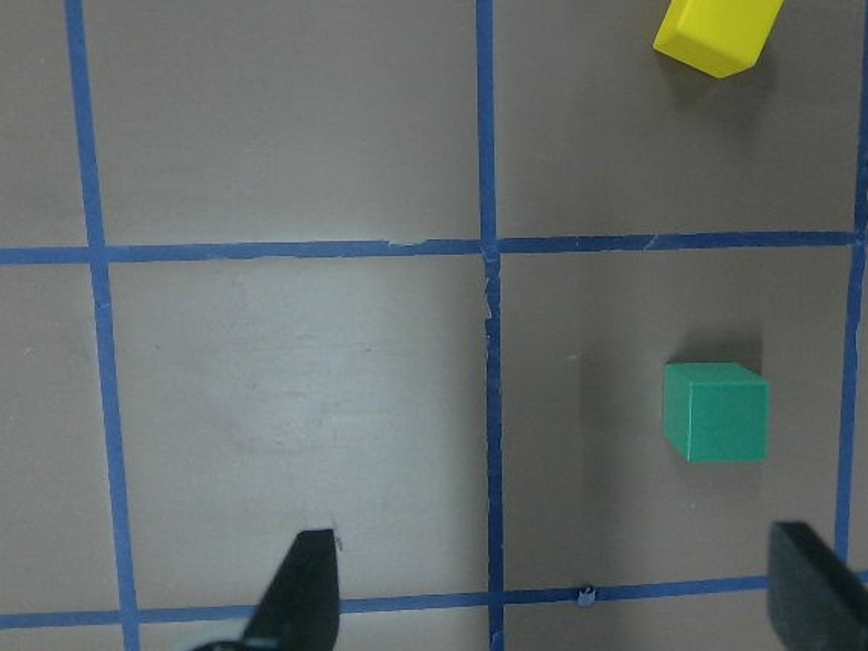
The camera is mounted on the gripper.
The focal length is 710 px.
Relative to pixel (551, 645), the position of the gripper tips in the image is higher.
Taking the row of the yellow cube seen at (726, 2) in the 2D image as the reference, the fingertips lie below it.
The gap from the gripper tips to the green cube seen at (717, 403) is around 11 inches.
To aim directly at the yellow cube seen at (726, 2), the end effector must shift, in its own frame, up.
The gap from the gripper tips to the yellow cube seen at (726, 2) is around 13 inches.
